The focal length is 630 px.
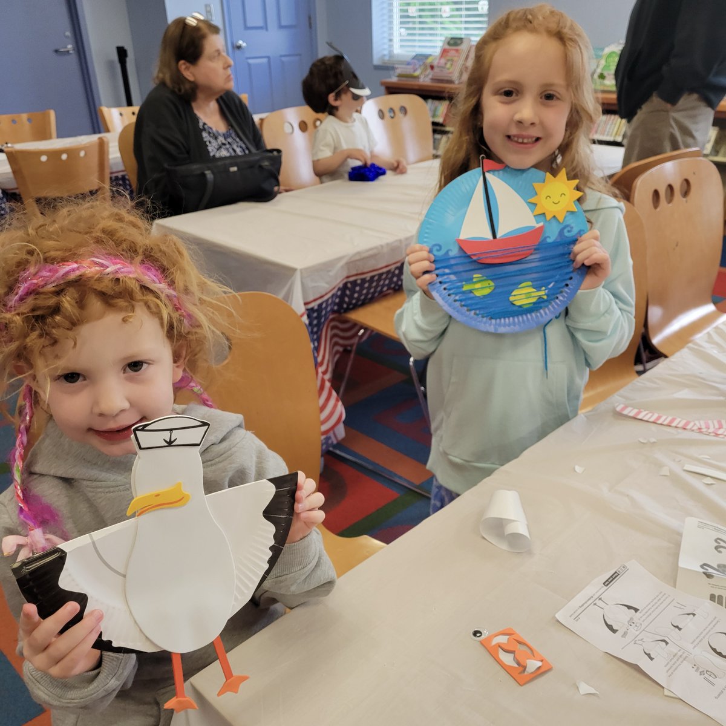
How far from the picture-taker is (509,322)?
1010 millimetres

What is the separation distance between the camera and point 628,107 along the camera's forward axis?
2.61 m

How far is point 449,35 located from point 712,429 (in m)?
5.53

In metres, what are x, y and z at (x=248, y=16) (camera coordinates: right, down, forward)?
(-1.07, -3.23, 5.84)

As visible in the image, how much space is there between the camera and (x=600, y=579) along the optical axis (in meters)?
0.71

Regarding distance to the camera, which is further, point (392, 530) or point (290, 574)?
point (392, 530)

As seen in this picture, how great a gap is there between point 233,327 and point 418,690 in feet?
2.00

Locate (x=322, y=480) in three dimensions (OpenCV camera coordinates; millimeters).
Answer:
(-133, 388, 2070)

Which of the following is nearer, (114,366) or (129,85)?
(114,366)

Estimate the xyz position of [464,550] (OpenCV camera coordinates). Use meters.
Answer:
(0.12, 0.22, 0.75)

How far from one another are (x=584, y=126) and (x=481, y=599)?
797mm

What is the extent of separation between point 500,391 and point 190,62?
1810 mm

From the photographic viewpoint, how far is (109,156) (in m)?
3.04

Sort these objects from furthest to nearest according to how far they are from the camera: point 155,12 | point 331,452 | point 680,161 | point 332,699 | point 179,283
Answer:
point 155,12 > point 331,452 > point 680,161 > point 179,283 > point 332,699

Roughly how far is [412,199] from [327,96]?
800mm

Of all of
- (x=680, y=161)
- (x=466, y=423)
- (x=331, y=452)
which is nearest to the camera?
(x=466, y=423)

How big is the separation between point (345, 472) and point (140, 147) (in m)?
1.41

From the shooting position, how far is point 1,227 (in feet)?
2.95

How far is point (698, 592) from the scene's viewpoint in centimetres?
69

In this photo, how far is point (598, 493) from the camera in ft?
2.77

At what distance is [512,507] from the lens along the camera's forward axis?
78cm

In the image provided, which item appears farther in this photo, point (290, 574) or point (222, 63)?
point (222, 63)

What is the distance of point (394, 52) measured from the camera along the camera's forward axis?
240 inches
